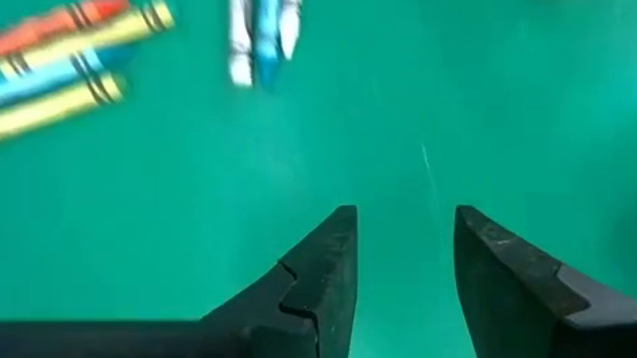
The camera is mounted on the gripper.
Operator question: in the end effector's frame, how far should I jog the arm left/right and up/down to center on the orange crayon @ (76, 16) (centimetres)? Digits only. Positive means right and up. [-14.2, 4.5]
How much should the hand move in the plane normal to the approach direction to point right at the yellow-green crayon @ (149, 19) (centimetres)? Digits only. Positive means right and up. [-11.0, 4.4]
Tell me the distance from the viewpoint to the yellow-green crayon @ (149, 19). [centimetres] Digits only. 19.3
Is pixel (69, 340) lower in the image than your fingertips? yes
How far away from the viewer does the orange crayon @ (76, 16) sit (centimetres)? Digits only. 19.3
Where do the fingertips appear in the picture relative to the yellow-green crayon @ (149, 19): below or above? below
